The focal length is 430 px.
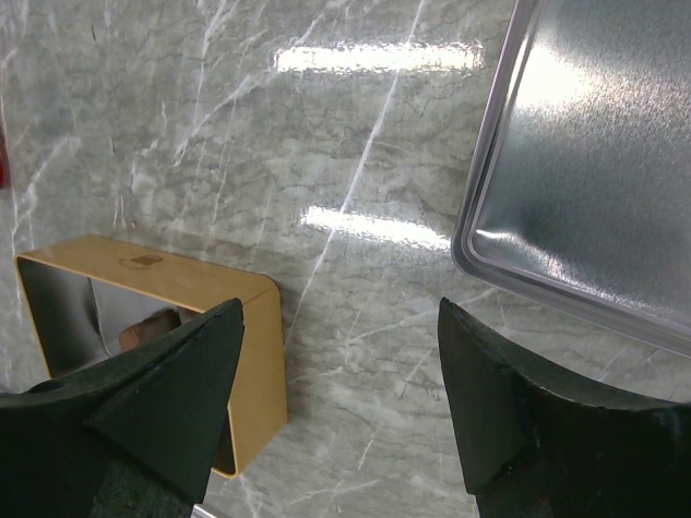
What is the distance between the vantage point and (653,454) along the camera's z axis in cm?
4.5

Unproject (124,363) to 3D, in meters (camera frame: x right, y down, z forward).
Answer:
(-0.045, 0.022, 0.089)

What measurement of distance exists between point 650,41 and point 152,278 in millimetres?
258

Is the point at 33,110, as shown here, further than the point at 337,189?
Yes

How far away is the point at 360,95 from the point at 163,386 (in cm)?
15.3

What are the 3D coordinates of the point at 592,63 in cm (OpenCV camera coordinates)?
(8.8, -7.0, 15.0)

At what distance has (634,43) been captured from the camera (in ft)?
0.467

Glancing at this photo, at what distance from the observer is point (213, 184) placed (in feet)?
0.835

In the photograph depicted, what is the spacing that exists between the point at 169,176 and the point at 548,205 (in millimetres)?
218

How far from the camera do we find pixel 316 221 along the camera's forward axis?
0.228 m

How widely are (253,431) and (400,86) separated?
206 mm

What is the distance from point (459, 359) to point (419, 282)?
9.8 centimetres

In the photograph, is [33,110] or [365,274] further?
[33,110]

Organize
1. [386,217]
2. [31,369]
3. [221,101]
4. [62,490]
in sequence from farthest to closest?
[31,369]
[221,101]
[386,217]
[62,490]

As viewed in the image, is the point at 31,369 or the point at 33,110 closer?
the point at 33,110

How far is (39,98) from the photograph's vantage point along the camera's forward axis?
30.6cm

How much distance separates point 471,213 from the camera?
0.186m

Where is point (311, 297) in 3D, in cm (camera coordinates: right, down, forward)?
(-1.9, 2.2, 24.6)

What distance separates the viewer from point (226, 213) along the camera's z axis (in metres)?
0.256

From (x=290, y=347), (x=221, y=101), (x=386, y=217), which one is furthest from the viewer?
(x=290, y=347)

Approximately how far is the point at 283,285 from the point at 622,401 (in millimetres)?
207

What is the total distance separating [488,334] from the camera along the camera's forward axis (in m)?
0.107

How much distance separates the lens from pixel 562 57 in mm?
153
